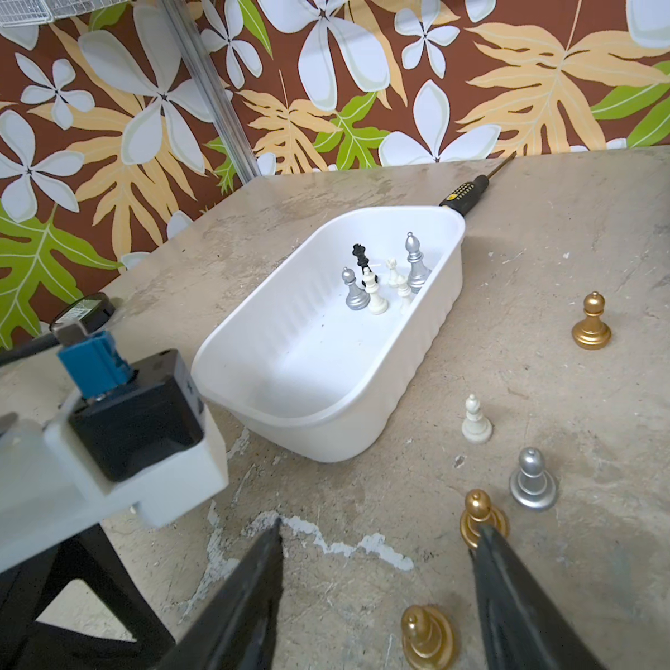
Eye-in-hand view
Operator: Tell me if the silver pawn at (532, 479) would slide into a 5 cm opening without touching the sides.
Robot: Yes
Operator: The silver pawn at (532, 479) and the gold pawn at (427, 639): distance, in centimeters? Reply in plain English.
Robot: They're about 9.0 cm apart.
